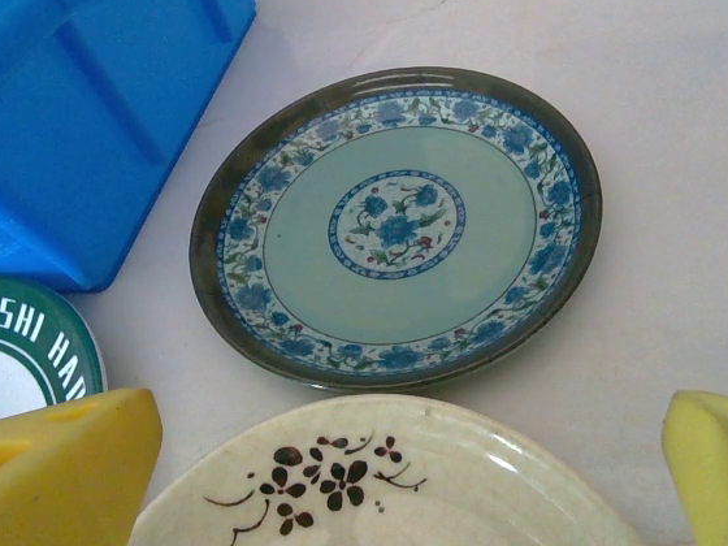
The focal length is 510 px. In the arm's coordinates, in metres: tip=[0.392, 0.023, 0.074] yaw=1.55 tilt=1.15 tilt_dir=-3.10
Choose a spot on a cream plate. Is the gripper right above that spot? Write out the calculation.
Cream plate: at (350, 471)
Spot straight below the gripper: (441, 486)
Error right in the image ~ -0.025 m
Error up in the image ~ 0.004 m
Image right, in the arm's axes = (cos(yaw), sin(yaw)) = (cos(1.55), sin(1.55)) = (0.021, 1.000)
Image up, in the arm's axes = (-sin(yaw), cos(yaw)) = (-1.000, 0.021)
Move = error right * image right + error up * image up = -0.025 * (0.021, 1.000) + 0.004 * (-1.000, 0.021) = (-0.005, -0.025) m
New position = tip + move = (0.392, 0.023) + (-0.005, -0.025) = (0.387, -0.002) m
Distance to move = sqrt((-0.005)**2 + (-0.025)**2) = 0.025 m
Lined up (within 0.02 m)? 0.025 >= 0.02, so no
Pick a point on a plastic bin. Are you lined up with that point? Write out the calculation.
Plastic bin: at (122, 18)
Spot straight below the gripper: (441, 486)
Error right in the image ~ -0.112 m
Error up in the image ~ 0.157 m
Image right, in the arm's axes = (cos(yaw), sin(yaw)) = (cos(1.55), sin(1.55)) = (0.021, 1.000)
Image up, in the arm's axes = (-sin(yaw), cos(yaw)) = (-1.000, 0.021)
Move = error right * image right + error up * image up = -0.112 * (0.021, 1.000) + 0.157 * (-1.000, 0.021) = (-0.159, -0.109) m
New position = tip + move = (0.392, 0.023) + (-0.159, -0.109) = (0.233, -0.086) m
Distance to move = sqrt((-0.159)**2 + (-0.109)**2) = 0.193 m
Lined up (within 0.02 m)? 0.193 >= 0.02, so no
